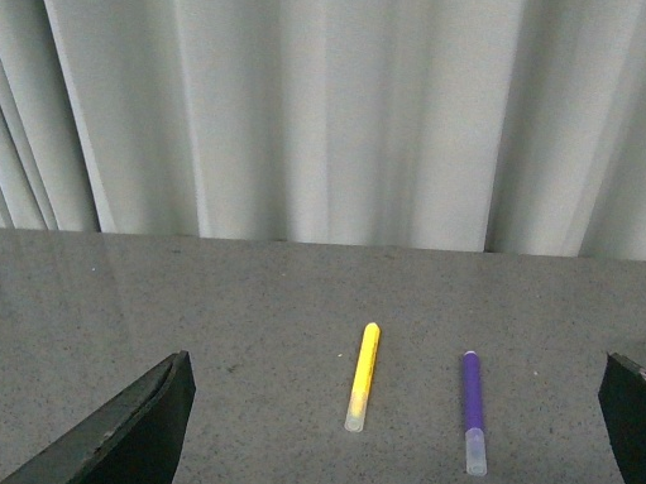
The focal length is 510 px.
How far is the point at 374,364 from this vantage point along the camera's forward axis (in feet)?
1.566

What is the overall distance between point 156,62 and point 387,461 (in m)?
0.524

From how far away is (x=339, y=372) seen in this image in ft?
1.546

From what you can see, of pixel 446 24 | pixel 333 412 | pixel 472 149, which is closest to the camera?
pixel 333 412

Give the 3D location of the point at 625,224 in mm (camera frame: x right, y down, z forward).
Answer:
(417, -25, 675)

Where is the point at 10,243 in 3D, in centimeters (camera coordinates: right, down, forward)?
(-41.3, 0.2, 68.3)

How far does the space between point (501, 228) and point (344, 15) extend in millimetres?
349

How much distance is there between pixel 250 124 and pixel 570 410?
475 millimetres

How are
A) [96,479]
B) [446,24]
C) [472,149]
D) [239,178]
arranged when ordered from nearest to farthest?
[96,479] → [446,24] → [472,149] → [239,178]

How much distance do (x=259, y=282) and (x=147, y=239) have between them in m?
0.195

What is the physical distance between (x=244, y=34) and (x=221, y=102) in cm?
8.2

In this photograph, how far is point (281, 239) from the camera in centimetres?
72.7

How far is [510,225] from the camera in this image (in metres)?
0.694

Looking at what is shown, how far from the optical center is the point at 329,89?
0.581m

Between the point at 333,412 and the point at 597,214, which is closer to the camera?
the point at 333,412

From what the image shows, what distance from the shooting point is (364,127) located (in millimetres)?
613

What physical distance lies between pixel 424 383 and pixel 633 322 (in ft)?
0.891

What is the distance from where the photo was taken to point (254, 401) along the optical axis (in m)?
0.440

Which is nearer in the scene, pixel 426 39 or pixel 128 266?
pixel 426 39

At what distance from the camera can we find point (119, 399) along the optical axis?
82 mm

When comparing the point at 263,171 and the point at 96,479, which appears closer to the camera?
the point at 96,479

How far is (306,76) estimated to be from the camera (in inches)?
23.08

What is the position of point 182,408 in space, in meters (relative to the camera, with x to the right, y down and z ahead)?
(-0.027, 0.032, 0.096)
